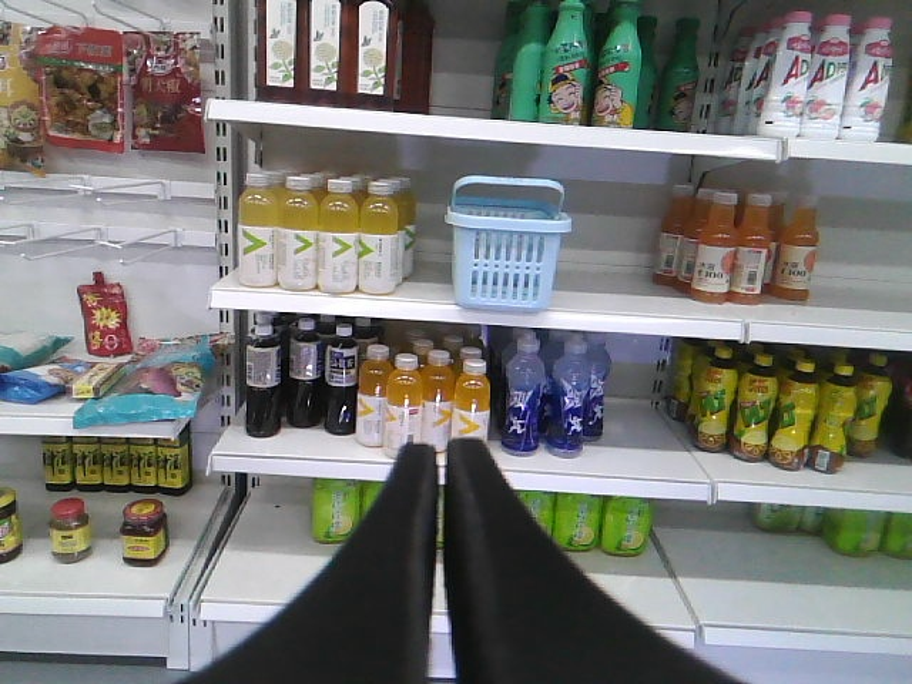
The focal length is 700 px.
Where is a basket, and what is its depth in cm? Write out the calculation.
Pixel: (506, 247)
Endpoints: (452, 241), (560, 247)
Size in pixels = √((560 − 452)² + (247 − 241)²) = 108 px
Real size ≈ 16.8 cm
Depth = focal length × real size / size in pixels = 700 × 16.8 / 108 = 108.9 cm
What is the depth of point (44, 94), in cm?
130.6
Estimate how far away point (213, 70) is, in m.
1.385
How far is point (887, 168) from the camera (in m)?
1.414
